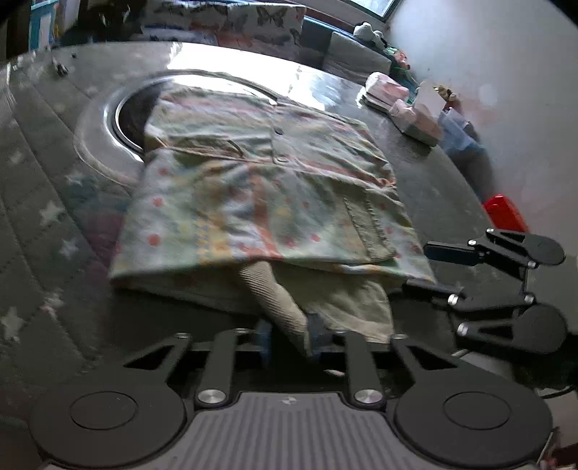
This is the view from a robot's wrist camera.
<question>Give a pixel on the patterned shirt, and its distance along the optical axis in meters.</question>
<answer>column 267, row 188, 0.227 metres</answer>
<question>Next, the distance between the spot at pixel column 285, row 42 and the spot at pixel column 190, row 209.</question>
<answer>A straight line from the spot at pixel column 285, row 42 to the spot at pixel column 190, row 209 would be 1.966 metres long.</answer>
